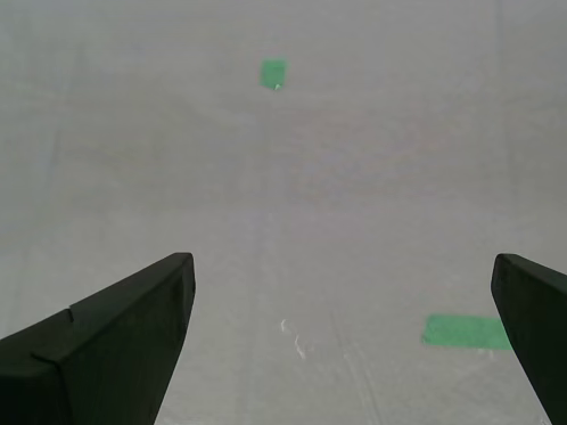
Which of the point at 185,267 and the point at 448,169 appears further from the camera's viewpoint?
the point at 448,169

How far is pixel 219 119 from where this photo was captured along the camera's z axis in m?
0.338

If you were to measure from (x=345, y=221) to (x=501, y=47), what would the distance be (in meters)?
0.180

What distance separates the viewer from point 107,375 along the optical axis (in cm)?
7.1

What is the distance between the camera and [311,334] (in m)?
0.285

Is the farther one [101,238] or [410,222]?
[101,238]

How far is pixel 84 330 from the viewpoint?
0.068 metres

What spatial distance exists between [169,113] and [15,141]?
4.95 inches

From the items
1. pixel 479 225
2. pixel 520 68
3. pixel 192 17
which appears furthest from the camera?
pixel 192 17

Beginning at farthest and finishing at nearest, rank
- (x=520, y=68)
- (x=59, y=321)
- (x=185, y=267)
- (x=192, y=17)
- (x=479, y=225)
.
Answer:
(x=192, y=17), (x=520, y=68), (x=479, y=225), (x=185, y=267), (x=59, y=321)

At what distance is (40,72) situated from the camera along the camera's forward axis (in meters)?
0.374

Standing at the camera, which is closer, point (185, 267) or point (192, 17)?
point (185, 267)

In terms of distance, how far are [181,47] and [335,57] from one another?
126 millimetres

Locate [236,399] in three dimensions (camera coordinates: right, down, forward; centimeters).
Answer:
(-2.9, 11.5, 28.0)

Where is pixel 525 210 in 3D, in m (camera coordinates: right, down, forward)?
(0.161, -0.001, 0.289)

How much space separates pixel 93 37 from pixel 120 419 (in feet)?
1.241

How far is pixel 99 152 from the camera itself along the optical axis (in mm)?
343

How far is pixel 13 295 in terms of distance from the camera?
0.318 m

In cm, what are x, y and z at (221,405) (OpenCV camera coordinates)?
(-3.8, 11.9, 28.0)

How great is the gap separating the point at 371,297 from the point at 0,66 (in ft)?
1.180

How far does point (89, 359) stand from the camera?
2.58 inches

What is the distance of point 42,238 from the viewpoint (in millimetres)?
328

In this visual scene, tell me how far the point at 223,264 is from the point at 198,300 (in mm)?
28
